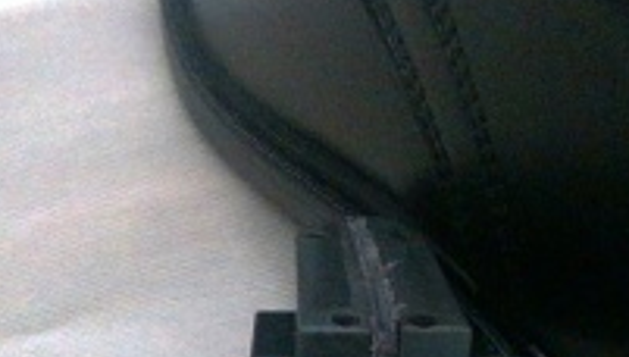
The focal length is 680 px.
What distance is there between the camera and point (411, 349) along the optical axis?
0.077 metres

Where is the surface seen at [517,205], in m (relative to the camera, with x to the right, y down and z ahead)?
(0.026, 0.004, 0.089)

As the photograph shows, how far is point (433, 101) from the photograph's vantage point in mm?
93

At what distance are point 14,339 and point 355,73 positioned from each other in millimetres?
80

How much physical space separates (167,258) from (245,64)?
0.042 meters

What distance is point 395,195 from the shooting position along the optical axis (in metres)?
0.109

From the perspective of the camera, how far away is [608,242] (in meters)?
0.085

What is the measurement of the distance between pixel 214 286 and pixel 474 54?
0.070 meters

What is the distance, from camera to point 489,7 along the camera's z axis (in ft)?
0.317

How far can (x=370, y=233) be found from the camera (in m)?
0.099

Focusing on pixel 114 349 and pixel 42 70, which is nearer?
pixel 114 349

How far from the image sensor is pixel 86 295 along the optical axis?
5.15 inches

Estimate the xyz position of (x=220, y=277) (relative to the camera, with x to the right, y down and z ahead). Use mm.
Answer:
(-19, 20, 135)

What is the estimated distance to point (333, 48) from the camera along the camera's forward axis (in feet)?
0.356

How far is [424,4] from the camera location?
0.292 feet

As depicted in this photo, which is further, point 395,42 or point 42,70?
point 42,70

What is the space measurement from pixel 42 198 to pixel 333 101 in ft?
0.239

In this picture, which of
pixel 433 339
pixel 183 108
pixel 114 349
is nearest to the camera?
pixel 433 339

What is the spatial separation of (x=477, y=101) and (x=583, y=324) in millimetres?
32

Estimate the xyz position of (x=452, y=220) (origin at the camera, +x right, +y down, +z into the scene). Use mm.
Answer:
(20, 6, 99)

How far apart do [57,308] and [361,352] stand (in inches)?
2.97

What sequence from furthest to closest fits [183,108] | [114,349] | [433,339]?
1. [183,108]
2. [114,349]
3. [433,339]

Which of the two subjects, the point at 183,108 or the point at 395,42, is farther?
the point at 183,108
